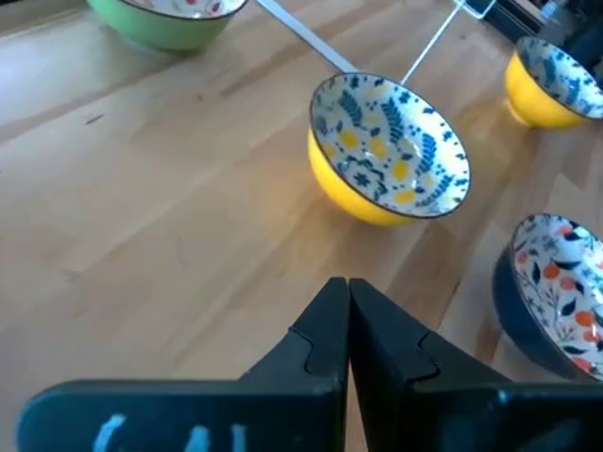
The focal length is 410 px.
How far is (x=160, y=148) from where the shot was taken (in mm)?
264

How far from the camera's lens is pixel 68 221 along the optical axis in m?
0.220

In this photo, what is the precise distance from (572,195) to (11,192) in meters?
0.480

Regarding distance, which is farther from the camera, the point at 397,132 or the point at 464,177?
the point at 397,132

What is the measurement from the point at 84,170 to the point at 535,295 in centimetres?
32.5

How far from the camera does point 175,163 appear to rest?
26.2cm

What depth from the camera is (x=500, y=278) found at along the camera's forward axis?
258mm

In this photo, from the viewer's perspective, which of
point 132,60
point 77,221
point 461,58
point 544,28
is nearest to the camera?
point 77,221

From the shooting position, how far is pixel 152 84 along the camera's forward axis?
11.35 inches

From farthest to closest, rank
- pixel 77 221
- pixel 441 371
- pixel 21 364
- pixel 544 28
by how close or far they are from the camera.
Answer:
pixel 544 28 > pixel 77 221 > pixel 21 364 > pixel 441 371

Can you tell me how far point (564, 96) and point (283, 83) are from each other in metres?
0.341

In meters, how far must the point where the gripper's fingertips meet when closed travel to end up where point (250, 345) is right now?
0.127

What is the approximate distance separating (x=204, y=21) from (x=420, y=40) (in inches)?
11.71

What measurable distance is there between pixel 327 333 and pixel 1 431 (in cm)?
17.0

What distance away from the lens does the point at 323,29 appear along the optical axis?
1.322 feet

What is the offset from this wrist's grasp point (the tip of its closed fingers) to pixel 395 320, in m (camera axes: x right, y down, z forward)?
(0.004, -0.002, -0.031)

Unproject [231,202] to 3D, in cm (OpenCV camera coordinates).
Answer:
(-4.4, -1.5, 26.2)

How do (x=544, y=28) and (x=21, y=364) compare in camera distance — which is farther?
(x=544, y=28)

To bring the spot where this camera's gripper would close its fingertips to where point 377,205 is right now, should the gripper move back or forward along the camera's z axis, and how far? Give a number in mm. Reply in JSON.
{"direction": "forward", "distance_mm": 121}

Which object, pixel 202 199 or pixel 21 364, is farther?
pixel 202 199

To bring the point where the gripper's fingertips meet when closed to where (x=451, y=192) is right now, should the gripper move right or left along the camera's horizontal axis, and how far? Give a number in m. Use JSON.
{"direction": "right", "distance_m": 0.087}

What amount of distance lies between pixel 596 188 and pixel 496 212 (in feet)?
0.594

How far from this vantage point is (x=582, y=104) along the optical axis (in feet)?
1.453

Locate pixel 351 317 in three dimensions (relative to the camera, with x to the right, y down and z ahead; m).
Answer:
(0.010, 0.019, 0.084)

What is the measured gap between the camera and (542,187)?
40.3 cm

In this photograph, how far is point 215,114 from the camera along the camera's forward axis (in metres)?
0.295

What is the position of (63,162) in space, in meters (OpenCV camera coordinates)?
(-0.136, -0.036, 0.236)
